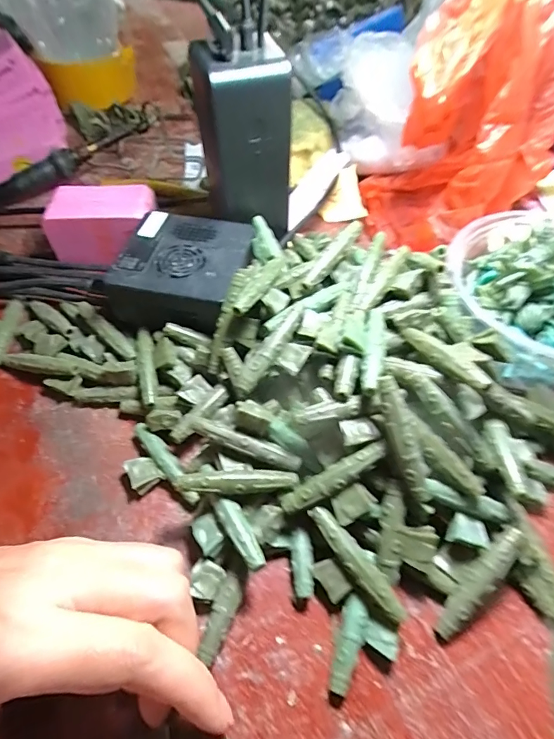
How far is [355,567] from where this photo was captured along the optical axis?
0.187 metres

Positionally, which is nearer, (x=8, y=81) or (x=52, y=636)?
(x=52, y=636)

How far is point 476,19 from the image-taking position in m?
0.225

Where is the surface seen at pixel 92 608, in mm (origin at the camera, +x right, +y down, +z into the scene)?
(-65, 85, 152)

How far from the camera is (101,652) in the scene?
0.140 meters

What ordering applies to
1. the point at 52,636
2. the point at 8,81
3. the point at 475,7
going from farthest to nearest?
1. the point at 8,81
2. the point at 475,7
3. the point at 52,636

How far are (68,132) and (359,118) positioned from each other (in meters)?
0.280

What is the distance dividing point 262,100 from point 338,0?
53.1 cm

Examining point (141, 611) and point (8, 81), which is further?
point (8, 81)

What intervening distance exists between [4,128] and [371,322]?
1.279ft

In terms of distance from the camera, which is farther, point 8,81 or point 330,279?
point 8,81

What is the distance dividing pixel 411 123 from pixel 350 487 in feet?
0.694

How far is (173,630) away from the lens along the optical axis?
0.160m

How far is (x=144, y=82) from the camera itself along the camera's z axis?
0.518 metres

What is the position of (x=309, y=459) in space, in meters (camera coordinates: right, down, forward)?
(0.016, 0.045, 0.213)

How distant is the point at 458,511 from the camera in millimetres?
197

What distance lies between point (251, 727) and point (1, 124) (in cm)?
48.6

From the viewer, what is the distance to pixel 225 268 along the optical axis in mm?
258

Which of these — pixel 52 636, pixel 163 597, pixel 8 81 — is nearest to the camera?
pixel 52 636

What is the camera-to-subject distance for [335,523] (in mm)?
194

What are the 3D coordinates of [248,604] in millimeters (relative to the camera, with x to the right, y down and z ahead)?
(-13, 107, 196)

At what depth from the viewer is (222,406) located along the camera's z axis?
23.7 cm

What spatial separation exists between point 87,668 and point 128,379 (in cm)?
14.5
